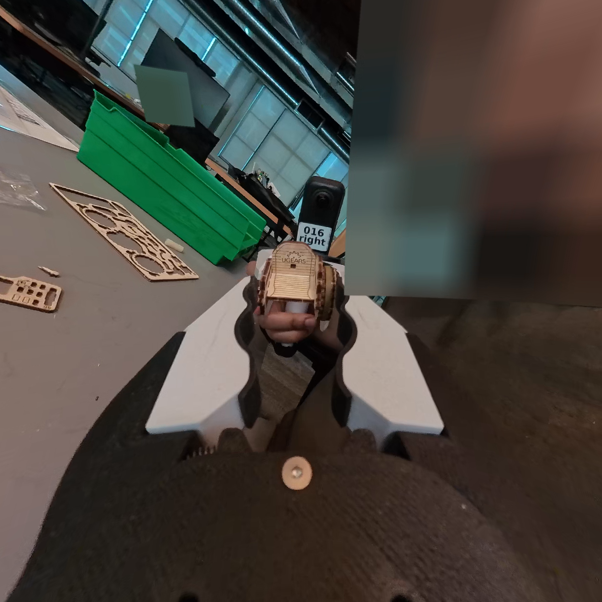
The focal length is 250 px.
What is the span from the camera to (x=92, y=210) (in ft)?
0.997

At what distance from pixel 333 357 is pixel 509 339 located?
0.231 meters

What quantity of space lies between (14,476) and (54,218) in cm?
24.3

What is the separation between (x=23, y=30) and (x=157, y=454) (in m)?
2.380

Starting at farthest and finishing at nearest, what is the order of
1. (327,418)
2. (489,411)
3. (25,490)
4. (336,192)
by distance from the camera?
(336,192), (327,418), (489,411), (25,490)

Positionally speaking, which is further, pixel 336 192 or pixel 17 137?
pixel 17 137

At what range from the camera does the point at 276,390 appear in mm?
1547

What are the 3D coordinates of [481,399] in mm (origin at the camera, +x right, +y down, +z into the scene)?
(133, 73, 186)

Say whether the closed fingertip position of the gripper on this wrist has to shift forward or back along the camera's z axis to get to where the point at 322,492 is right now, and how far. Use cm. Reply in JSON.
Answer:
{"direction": "back", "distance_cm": 10.5}

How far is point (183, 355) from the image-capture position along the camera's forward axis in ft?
0.268

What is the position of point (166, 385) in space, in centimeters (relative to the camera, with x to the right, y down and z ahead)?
(-3.8, 2.4, 7.2)

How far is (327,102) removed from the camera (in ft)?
14.188

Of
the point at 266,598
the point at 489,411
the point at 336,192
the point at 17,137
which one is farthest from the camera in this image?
the point at 17,137

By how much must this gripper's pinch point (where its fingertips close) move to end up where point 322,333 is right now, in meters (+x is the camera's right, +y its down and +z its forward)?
(0.032, 0.063, 0.225)

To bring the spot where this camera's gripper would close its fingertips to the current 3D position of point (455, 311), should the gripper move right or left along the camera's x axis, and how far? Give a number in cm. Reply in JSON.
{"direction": "right", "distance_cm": 15.7}

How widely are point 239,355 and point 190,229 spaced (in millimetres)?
404

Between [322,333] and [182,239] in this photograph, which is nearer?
[322,333]

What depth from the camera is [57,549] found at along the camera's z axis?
4.4 centimetres

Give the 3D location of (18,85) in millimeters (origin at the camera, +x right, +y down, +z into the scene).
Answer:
(-529, -404, 472)

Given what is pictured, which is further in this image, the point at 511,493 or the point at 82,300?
the point at 82,300

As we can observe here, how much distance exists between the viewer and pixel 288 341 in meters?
0.270

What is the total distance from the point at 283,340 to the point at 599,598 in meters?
0.231

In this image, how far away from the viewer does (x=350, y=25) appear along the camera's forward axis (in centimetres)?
316.4

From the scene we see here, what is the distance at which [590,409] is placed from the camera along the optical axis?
14.2 cm

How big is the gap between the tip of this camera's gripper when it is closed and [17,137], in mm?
442

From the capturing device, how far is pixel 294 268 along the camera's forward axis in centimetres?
14.3

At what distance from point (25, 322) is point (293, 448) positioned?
0.213 m
